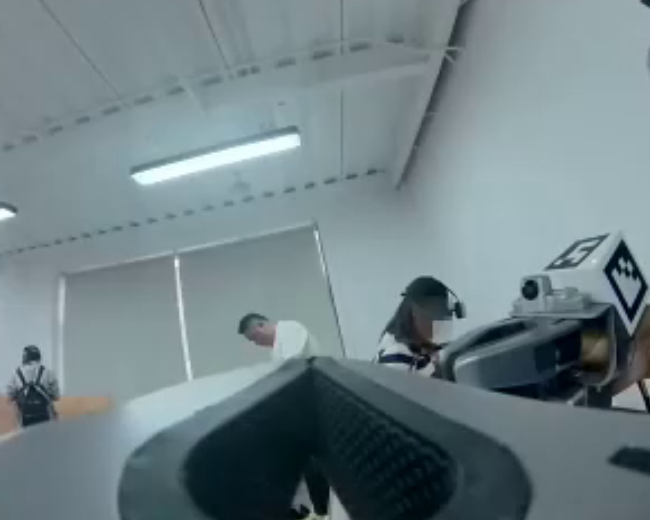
camera-to-spot at pixel (110, 182) distance ... 268 cm
camera-to-spot at pixel (81, 207) distance ... 300 cm
camera-to-spot at pixel (523, 113) distance ... 148 cm
camera-to-spot at pixel (95, 95) distance ... 164 cm
camera-to-spot at pixel (411, 63) distance ... 186 cm
camera-to-spot at pixel (220, 245) distance ... 385 cm
camera-to-spot at pixel (532, 124) distance ... 146 cm
